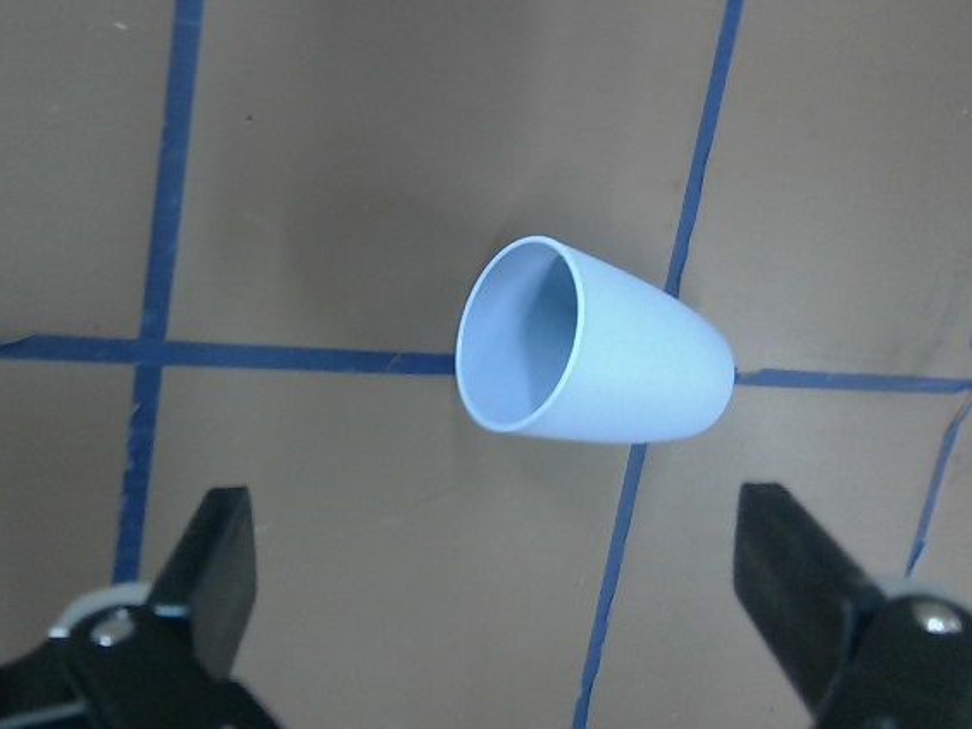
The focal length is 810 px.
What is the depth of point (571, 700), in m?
0.432
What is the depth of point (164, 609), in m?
0.109
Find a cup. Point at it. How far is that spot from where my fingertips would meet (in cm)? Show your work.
Where the fingertips would meet: pixel (492, 508), depth ≈ 15.9 cm
Cup: pixel (576, 350), depth ≈ 29.4 cm
Ahead = object depth - fingertip depth = 29.4 - 15.9 = 13.5 cm
Right of the fingertips ≈ 4.0 cm
Down from the fingertips ≈ -2.5 cm
Distance = √(ahead² + right² + down²) = √(13.5² + 4.0² + (-2.5)²) = 14.3 cm
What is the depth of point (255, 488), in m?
0.339
